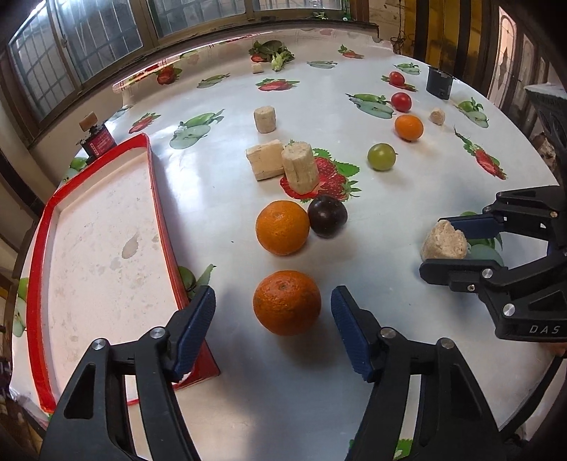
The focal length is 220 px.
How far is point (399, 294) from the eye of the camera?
12.3 cm

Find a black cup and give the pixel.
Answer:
(439, 82)

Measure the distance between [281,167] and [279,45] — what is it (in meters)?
0.495

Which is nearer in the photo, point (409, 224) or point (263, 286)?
point (263, 286)

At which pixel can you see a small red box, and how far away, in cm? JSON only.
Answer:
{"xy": [97, 140], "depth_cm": 26.1}

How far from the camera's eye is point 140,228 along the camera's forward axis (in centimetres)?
18.0

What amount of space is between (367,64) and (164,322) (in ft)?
2.158

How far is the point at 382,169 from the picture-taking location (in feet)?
0.585

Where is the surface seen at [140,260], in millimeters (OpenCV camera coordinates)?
(-112, 24, 160)

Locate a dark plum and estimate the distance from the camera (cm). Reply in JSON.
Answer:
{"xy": [327, 215], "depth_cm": 13.9}

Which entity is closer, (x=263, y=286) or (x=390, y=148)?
(x=263, y=286)

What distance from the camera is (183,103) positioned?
0.351 metres

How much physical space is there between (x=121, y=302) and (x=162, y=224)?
75 millimetres

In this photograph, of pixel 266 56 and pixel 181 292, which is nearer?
pixel 181 292

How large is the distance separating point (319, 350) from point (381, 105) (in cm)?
33.4

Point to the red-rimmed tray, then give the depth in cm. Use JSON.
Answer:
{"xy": [106, 254], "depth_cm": 16.7}

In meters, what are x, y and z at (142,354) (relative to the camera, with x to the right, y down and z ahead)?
(-0.046, 0.043, 0.058)

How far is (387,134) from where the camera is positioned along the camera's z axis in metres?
0.216

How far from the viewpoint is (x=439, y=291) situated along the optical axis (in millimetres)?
117

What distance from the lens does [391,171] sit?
7.19 inches

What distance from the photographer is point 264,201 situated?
0.179m
